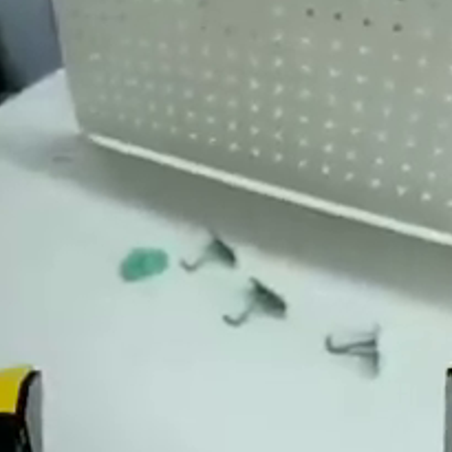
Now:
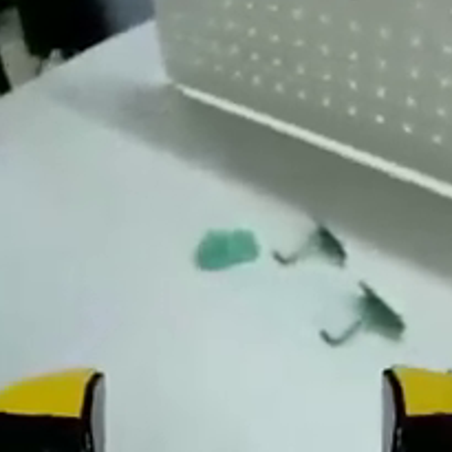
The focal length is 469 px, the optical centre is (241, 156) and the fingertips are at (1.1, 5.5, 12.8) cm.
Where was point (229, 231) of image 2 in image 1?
[145, 250]
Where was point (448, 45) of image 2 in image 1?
[322, 77]
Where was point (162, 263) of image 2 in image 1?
[89, 280]
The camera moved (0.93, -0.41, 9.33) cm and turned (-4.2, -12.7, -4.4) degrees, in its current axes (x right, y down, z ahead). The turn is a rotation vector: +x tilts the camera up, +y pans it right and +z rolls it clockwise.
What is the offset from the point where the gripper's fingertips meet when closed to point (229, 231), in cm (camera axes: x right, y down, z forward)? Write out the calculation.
In image 1: (145, 250)
Lens distortion: too large to triangulate
Estimated depth ≈ 34.8 cm
Right of the camera = (x - centre x) · depth / focal length = (229 - 241) · 34.8 / 469 = -0.9 cm
Down from the camera = (y - centre y) · depth / focal length = (231 - 156) · 34.8 / 469 = 5.6 cm
From the fingertips = (right, down, depth) - fingertips = (-0.9, 5.6, 34.8) - (1.1, 5.5, 12.8) = (-2.0, 0.1, 22.0) cm
If I closed now, would that point be between the fingertips? no
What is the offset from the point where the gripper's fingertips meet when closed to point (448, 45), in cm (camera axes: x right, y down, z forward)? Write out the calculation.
In image 1: (322, 77)
Lens distortion: too large to triangulate
Estimated depth ≈ 29.5 cm
Right of the camera ≈ 14.3 cm
Down from the camera ≈ -7.7 cm
From the fingertips = (right, down, depth) - fingertips = (14.3, -7.7, 29.5) - (1.1, 5.5, 12.8) = (13.2, -13.2, 16.7) cm
If I closed now, would that point be between the fingertips? no
